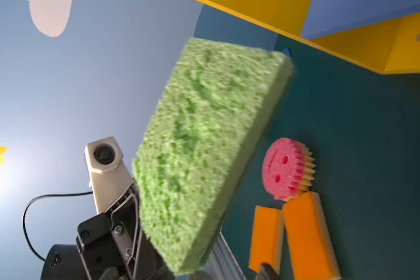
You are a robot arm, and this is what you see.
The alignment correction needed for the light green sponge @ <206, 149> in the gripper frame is 1.3 cm right and 2.8 cm up.
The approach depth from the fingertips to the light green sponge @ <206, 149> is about 4.5 cm.
